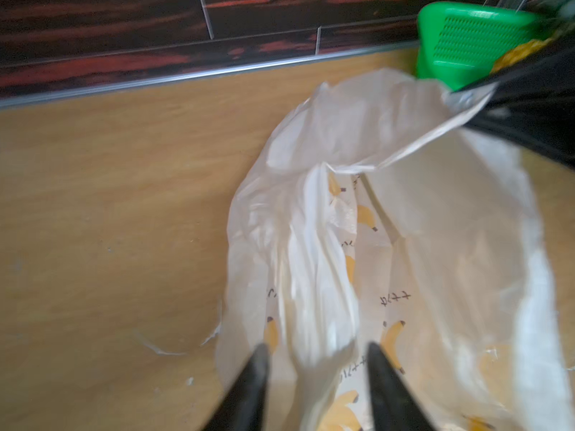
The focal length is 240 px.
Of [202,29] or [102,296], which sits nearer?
[102,296]

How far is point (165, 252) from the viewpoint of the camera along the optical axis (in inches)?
13.11

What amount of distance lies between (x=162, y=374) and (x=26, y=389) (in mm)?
129

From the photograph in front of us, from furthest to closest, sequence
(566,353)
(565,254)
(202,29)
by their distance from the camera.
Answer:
(202,29), (565,254), (566,353)

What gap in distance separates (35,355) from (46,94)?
0.42m

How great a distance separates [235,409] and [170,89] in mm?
533

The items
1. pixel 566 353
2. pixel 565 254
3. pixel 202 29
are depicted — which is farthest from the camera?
pixel 202 29

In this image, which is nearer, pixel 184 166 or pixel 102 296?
pixel 102 296

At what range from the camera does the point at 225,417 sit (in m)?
0.06

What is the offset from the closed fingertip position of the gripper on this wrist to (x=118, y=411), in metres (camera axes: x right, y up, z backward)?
(-0.178, -0.132, -0.165)

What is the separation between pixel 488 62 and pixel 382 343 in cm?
64.0

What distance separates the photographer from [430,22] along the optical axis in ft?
1.51

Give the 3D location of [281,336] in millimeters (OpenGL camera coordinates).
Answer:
(-2, -44, -94)

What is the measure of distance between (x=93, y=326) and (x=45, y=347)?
45mm

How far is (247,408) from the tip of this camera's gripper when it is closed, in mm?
35

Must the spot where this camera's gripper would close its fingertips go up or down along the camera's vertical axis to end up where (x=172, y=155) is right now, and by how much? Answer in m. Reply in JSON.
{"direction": "up", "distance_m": 0.141}

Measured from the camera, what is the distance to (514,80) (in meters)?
0.11

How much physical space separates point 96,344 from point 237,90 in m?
0.42

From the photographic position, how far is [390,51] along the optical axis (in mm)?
547

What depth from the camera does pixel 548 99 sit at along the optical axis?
3.86 inches

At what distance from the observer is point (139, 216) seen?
35.8 centimetres

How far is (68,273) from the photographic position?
12.77 inches

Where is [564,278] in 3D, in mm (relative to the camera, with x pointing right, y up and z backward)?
(398, -85, -303)

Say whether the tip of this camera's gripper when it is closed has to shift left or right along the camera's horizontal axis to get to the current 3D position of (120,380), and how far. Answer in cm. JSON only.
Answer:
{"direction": "left", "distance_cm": 18.3}

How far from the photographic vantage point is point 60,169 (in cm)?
39.8

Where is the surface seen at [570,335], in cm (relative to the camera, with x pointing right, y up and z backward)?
(36.5, -14.5, -27.0)
